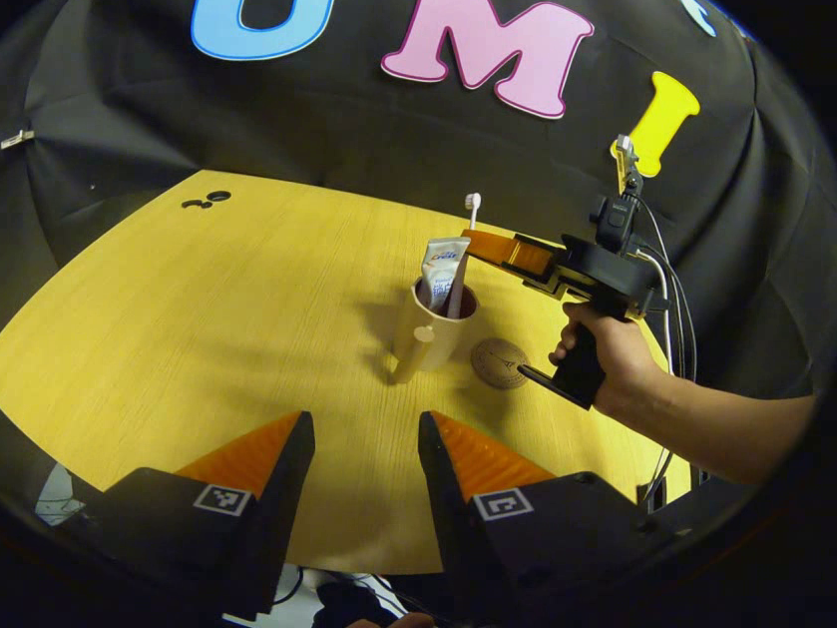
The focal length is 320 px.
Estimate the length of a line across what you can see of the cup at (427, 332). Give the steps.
Real size ≈ 7.4 cm
Opposite edges: (397, 325), (460, 340)
Size in the image = √((460 − 397)² + (340 − 325)²) = 65 px
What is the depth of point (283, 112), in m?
0.552
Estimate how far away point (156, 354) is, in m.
0.317
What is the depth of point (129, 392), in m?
0.266
